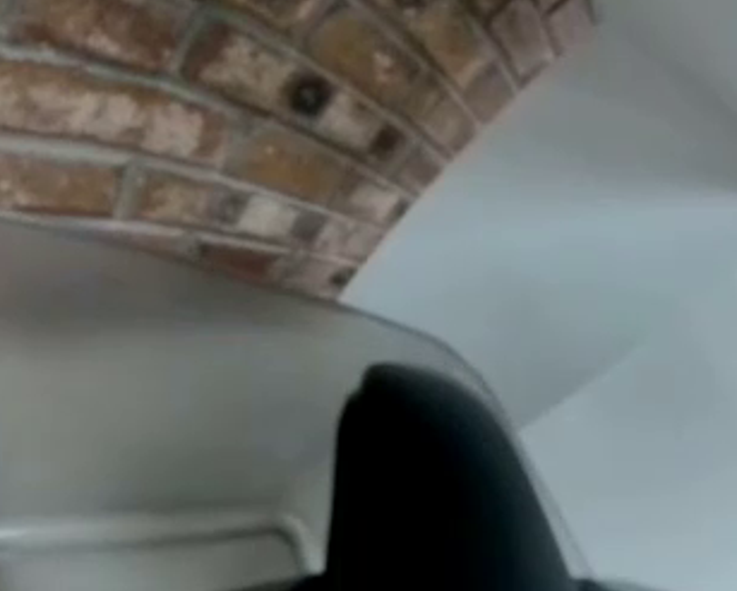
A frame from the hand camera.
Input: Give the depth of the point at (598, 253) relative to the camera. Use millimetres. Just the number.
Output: 253
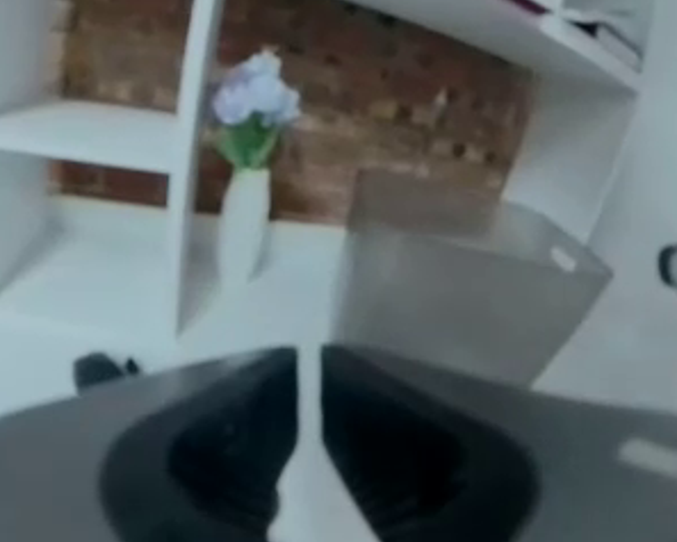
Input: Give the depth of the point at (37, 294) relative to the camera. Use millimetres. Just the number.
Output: 394
